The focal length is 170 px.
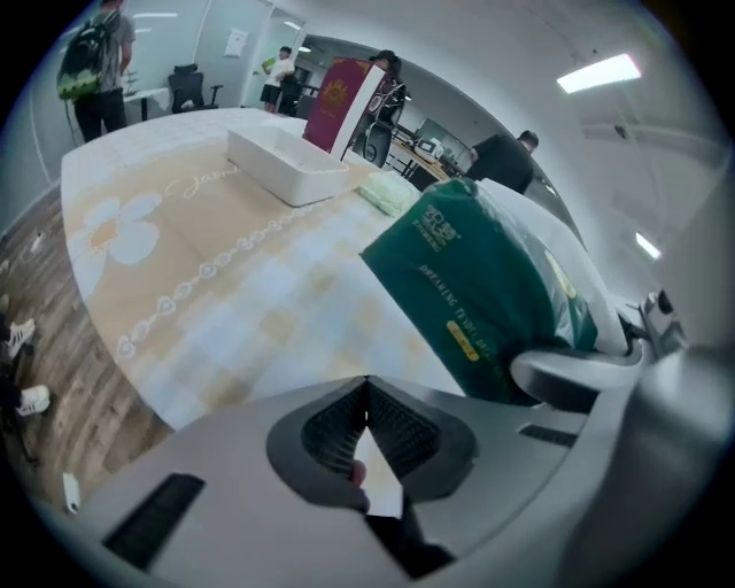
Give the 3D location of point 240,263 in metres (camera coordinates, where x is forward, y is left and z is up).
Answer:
(0.162, 0.136, 0.031)

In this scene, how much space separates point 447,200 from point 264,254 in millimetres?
190

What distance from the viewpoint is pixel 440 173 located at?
2.034 metres

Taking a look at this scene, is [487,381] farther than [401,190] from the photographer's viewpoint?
No

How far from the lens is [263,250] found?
0.183m

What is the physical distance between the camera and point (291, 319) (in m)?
0.161

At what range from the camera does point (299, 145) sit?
0.928 feet

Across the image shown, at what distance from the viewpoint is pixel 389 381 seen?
7.9cm

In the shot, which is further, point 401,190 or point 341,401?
point 401,190

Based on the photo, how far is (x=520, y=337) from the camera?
0.096 meters

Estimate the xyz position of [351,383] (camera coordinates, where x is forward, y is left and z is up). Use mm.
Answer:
(78, 7, -44)

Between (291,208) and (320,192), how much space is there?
0.060 meters

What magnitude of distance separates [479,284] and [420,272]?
3.8 centimetres

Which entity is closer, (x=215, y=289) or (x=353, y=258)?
(x=215, y=289)

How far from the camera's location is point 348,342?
0.178 m

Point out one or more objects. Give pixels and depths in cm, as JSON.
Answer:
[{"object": "pack", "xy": [482, 286], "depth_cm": 9.9}]

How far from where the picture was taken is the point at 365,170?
500mm

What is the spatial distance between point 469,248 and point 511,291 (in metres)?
0.041
